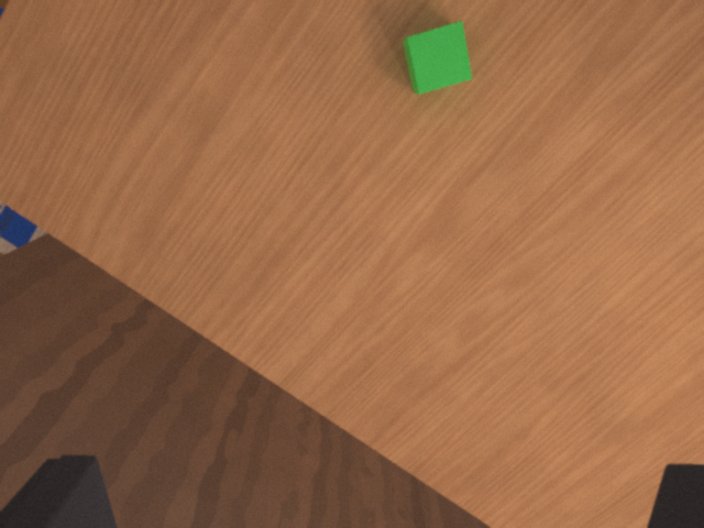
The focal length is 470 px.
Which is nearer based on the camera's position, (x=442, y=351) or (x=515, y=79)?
(x=515, y=79)

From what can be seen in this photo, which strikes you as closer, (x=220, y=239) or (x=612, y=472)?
(x=220, y=239)

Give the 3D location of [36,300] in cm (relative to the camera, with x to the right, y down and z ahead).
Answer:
(-40.5, 4.7, 61.1)

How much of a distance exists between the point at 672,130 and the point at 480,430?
29.8 centimetres

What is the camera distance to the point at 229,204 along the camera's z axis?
14.76 inches

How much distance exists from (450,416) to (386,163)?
244 mm

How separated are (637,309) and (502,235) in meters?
0.14

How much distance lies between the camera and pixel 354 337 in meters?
0.42

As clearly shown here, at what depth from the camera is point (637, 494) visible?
18.68 inches

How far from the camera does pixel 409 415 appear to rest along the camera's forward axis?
0.45m

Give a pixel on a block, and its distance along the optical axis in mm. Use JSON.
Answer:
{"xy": [438, 57], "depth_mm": 301}

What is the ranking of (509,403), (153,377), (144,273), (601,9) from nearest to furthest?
(601,9)
(144,273)
(509,403)
(153,377)

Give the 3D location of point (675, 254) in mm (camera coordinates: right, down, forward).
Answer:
(260, -8, 382)

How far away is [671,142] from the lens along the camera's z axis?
1.149ft

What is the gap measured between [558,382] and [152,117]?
15.94 inches

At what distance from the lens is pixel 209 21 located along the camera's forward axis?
0.33 meters

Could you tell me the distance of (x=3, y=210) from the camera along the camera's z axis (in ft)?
3.34

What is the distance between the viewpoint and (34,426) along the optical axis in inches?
19.24
